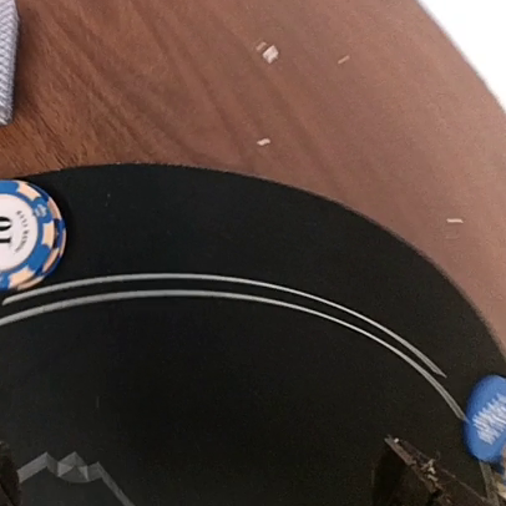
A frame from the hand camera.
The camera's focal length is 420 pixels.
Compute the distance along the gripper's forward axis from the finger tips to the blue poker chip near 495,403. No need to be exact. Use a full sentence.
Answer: The along-axis distance from the fingertips to the blue poker chip near 495,403 works out to 0.07 m.
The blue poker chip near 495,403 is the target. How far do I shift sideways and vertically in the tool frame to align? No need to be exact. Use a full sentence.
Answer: To line the gripper up with the blue poker chip near 495,403 in its own frame, it should move 0.17 m right and 0.06 m down.
